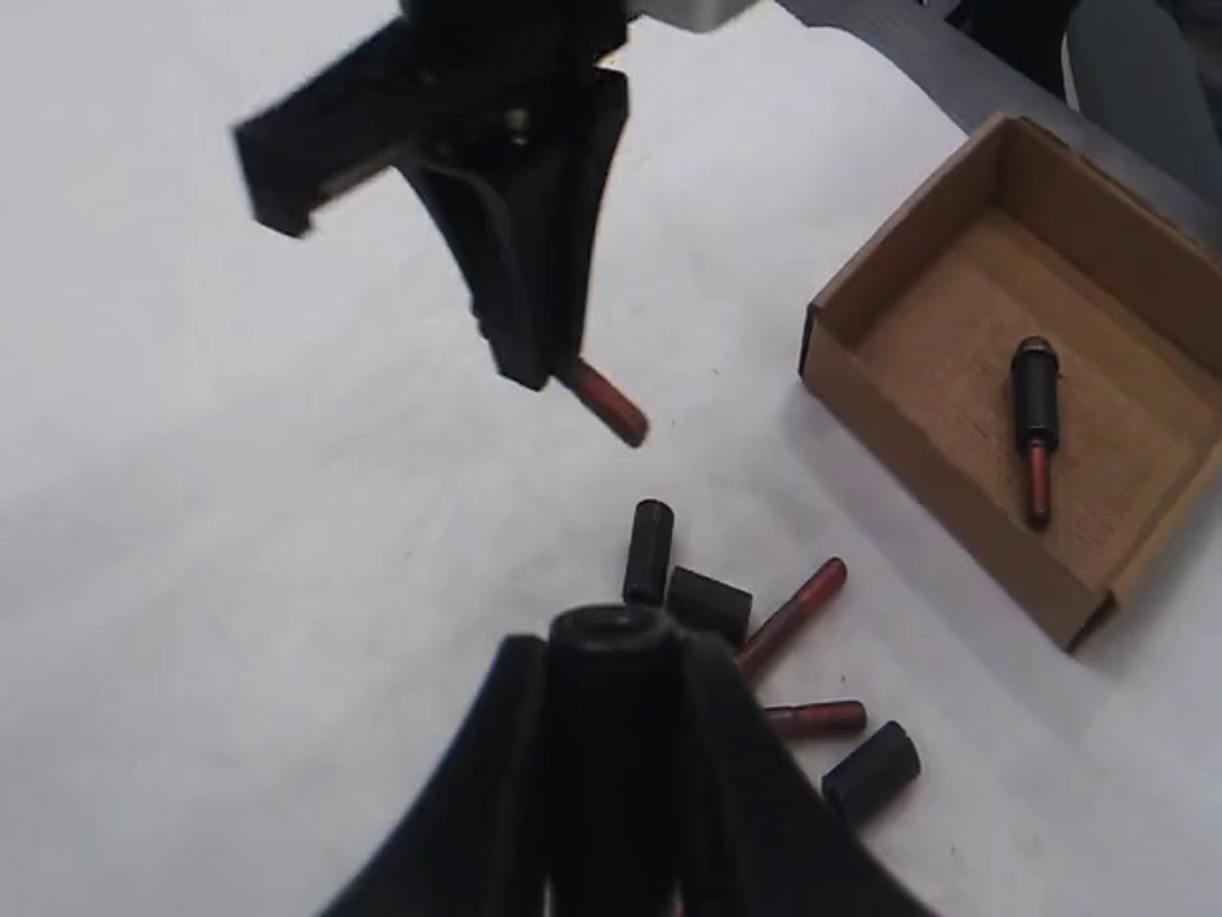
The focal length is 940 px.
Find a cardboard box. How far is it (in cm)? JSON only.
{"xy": [1020, 243], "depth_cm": 39.3}
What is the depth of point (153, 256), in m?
0.427
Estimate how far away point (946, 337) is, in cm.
37.1
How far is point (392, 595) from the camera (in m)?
0.339
